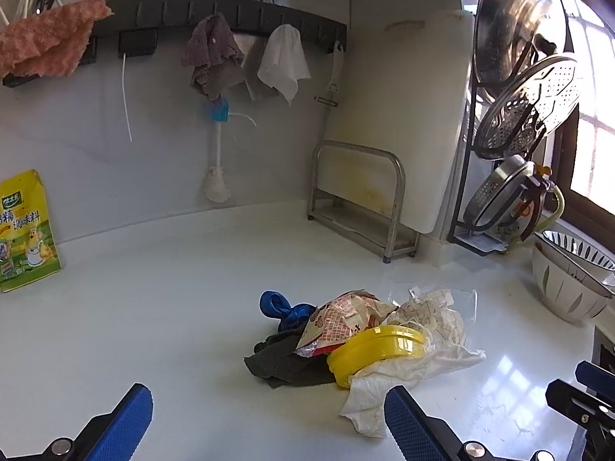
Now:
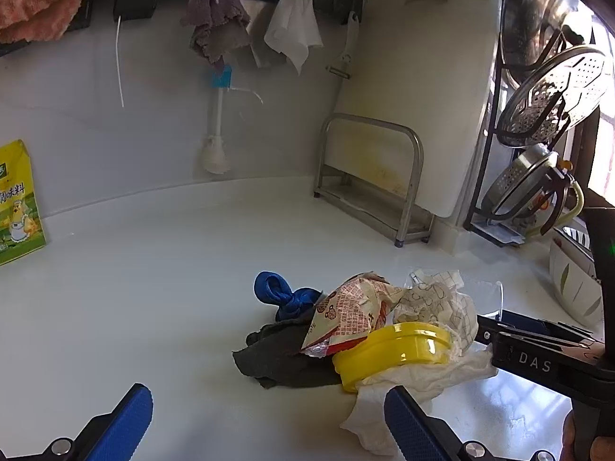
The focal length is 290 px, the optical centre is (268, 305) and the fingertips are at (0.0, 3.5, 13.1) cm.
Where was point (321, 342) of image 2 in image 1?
[310, 345]
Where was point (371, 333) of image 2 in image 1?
[353, 337]
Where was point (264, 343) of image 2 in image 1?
[270, 349]
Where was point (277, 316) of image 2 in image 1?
[280, 328]
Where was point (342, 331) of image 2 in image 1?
[327, 337]
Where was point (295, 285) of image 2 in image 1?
[294, 302]
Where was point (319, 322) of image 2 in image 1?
[309, 329]
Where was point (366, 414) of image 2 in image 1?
[359, 401]
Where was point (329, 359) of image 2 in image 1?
[323, 360]
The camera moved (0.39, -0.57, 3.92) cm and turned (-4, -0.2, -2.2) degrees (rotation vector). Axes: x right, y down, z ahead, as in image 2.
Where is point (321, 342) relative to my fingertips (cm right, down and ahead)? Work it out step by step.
Match in image 1: (310, 345)
Lens distortion: small
Without the rotation = (310, 345) rotated by (4, 0.2, 2.2) degrees = (310, 326)
Disparity in y = 326 - 342 = -16 px
Pixels from centre = 326 - 305 = 21 px
Depth = (focal length * move down - pixels from centre * move ahead) / disparity = (290 * (-0.57) - 21 * 3.92) / (-16) = (-165.3 - 82.32) / (-16) = -247.62 / (-16) = 15.5 cm
Right of the camera = (x - centre x) * depth / focal length = (321 - 268) * 15.5 / 290 = 2.8 cm
Down from the camera = (y - centre y) * depth / focal length = (342 - 305) * 15.5 / 290 = 2.0 cm
From the fingertips = (right, down, depth) - fingertips = (2.8, 2.0, 15.5) - (0.0, 3.5, 13.1) = (2.8, -1.5, 2.4) cm
Is that point where the fingertips would close? no
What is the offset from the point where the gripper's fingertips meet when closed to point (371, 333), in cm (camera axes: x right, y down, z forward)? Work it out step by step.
Match in image 1: (353, 337)
Lens distortion: too large to triangulate
Estimated depth ≈ 14.8 cm
Right of the camera ≈ 5.5 cm
Down from the camera ≈ 1.5 cm
From the fingertips = (right, down, depth) - fingertips = (5.5, 1.5, 14.8) - (0.0, 3.5, 13.1) = (5.5, -2.0, 1.7) cm
Is that point where the fingertips would close? no
